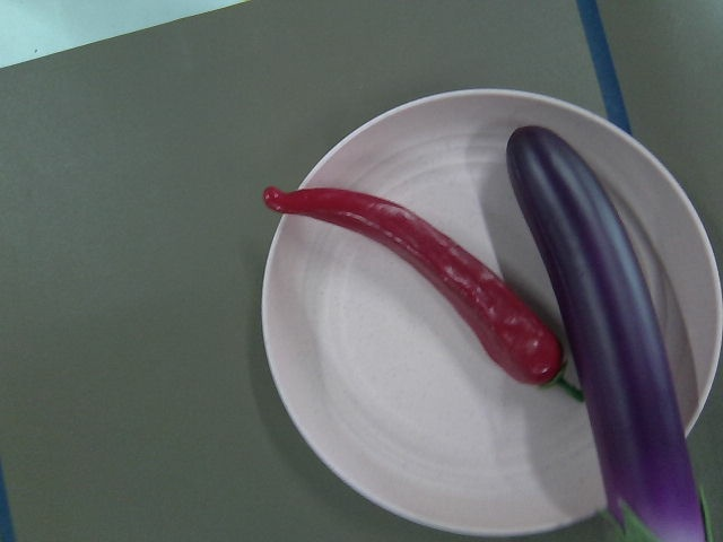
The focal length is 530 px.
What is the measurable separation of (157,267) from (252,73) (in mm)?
126

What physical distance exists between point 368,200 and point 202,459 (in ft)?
0.570

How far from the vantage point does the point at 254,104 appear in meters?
0.307

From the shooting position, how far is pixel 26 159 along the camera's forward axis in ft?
1.051

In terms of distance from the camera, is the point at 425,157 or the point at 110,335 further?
the point at 110,335

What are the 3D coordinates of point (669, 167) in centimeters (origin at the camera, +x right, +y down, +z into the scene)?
(16.6, -5.7, 28.3)

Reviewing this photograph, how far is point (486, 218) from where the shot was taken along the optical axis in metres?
0.286

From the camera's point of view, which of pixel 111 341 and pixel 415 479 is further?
pixel 111 341

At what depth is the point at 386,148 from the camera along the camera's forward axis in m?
0.281

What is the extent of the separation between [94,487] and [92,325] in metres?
0.094

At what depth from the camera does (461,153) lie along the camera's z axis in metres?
0.287

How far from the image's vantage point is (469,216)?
287mm

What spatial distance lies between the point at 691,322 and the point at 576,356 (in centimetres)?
6.1

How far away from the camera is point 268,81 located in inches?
12.09

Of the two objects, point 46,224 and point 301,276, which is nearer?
point 301,276

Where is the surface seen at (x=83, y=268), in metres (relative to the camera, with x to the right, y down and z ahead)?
(-0.166, -0.004, 0.312)

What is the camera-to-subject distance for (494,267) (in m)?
0.284

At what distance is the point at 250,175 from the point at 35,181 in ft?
0.441

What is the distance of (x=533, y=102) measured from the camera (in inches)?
10.37

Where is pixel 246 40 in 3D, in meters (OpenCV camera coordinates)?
(-0.068, -0.138, 0.310)
